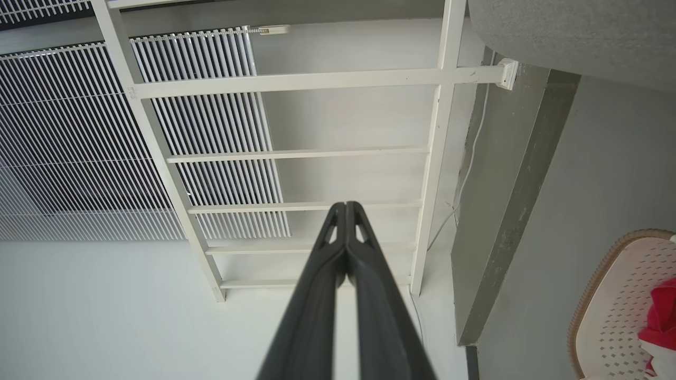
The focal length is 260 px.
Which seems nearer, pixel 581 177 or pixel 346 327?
pixel 581 177

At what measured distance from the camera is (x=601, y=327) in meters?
0.385

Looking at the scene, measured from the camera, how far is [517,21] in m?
0.247

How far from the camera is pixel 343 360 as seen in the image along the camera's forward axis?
3.254 ft

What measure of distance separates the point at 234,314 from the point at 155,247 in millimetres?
508

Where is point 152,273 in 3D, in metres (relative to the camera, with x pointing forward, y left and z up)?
(1.165, 0.849, -0.384)

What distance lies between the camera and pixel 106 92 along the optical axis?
816 millimetres

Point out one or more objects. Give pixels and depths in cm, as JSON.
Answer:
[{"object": "basket", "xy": [607, 295], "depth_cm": 37.6}]

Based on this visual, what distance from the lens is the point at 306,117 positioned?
971 mm

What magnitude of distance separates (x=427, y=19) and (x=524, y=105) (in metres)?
0.423

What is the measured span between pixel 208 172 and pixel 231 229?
26.5 centimetres

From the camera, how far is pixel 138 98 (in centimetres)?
70.5

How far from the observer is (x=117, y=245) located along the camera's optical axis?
3.973ft

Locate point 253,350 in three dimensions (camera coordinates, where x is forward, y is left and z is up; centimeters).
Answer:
(104.5, 34.6, -66.0)

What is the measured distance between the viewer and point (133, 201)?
1.086 metres

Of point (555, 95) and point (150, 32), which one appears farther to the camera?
point (150, 32)

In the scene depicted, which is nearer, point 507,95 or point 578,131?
point 578,131

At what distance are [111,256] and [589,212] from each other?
1755mm
